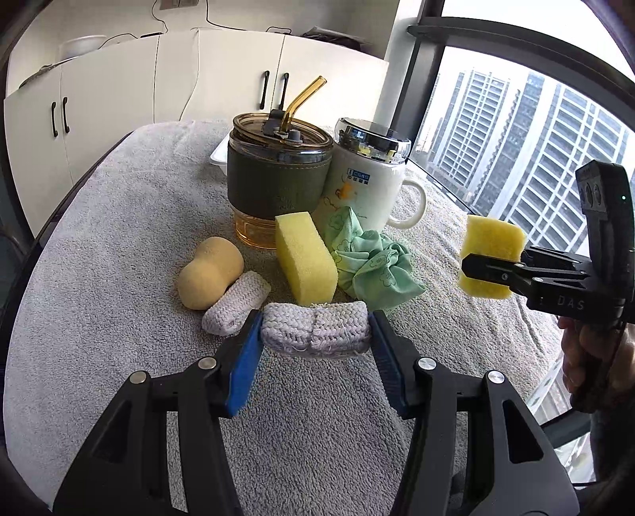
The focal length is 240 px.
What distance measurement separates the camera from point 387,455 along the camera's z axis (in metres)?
0.112

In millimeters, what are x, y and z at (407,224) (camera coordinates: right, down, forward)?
(104, -32, 261)

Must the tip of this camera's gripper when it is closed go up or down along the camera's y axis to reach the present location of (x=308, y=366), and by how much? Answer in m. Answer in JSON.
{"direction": "down", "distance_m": 0.042}

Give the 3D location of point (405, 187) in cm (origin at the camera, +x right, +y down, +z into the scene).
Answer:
(17.0, -12.4, 43.1)

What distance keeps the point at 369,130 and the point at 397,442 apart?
24.4 cm

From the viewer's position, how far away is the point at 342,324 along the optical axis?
4.29 inches

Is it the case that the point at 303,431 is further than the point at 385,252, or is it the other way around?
the point at 385,252

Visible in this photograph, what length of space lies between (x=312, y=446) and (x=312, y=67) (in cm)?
86.8

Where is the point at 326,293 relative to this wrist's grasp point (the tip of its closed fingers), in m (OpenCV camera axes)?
(0.008, -0.007, 0.038)

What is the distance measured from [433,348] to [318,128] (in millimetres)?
224

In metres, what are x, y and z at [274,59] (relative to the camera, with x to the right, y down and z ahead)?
(-0.124, -0.587, 0.565)

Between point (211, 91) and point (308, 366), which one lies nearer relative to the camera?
point (308, 366)

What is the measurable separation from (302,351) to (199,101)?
0.777m

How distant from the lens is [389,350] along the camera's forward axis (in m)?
0.084

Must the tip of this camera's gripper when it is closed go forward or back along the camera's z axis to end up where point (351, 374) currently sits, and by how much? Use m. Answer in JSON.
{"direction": "forward", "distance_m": 0.024}

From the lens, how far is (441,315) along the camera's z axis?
0.696ft

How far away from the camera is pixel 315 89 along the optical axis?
162 mm

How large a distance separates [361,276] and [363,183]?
0.278 feet

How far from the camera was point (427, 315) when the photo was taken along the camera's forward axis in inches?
8.25

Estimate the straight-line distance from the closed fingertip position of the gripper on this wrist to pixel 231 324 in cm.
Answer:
5.6

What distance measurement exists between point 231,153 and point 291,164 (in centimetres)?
5.2

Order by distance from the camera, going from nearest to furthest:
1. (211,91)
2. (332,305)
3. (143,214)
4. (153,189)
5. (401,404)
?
1. (401,404)
2. (332,305)
3. (143,214)
4. (153,189)
5. (211,91)

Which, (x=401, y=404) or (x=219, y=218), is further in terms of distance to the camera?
(x=219, y=218)

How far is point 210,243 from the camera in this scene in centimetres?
17.3

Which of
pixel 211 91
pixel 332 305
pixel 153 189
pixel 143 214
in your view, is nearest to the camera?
pixel 332 305

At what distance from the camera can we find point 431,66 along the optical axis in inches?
24.47

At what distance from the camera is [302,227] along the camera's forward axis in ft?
0.581
